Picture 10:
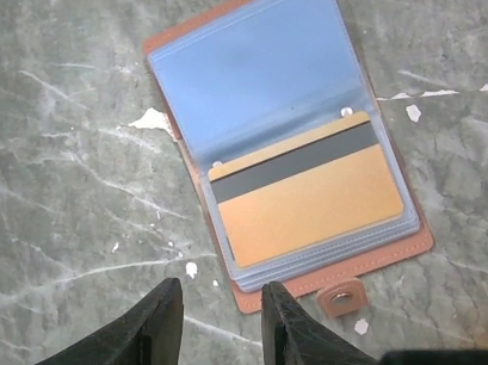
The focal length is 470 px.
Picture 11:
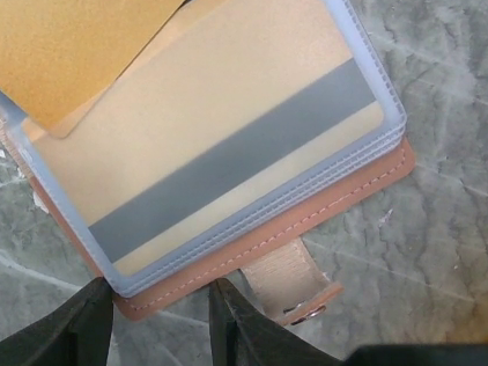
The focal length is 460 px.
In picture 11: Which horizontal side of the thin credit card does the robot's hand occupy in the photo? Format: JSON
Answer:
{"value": "right"}
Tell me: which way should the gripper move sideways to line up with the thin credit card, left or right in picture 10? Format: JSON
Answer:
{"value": "right"}
